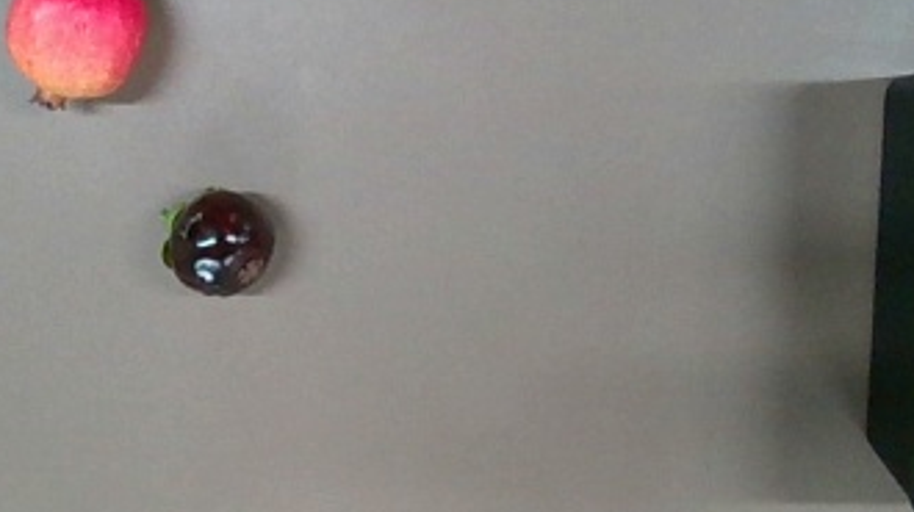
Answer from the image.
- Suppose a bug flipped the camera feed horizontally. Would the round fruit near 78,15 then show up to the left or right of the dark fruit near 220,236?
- Right.
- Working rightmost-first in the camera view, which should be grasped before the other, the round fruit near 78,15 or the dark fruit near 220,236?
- The dark fruit.
